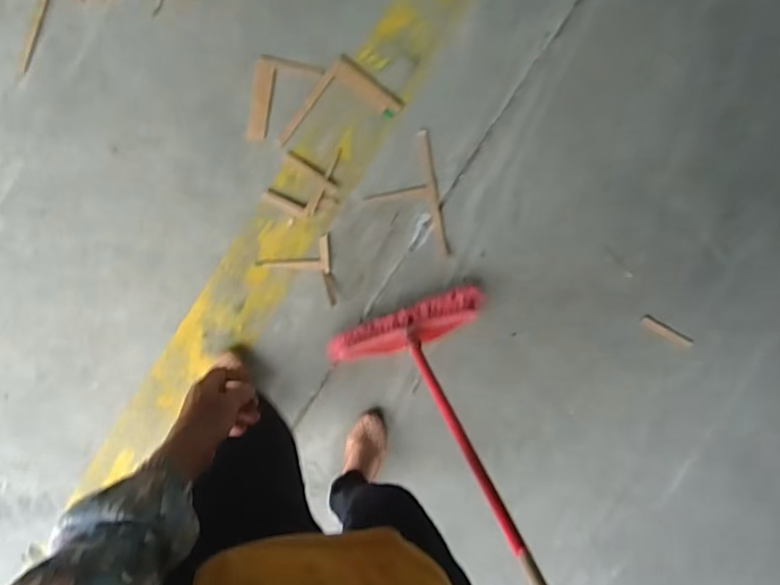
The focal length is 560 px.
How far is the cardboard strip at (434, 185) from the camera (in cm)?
121.1
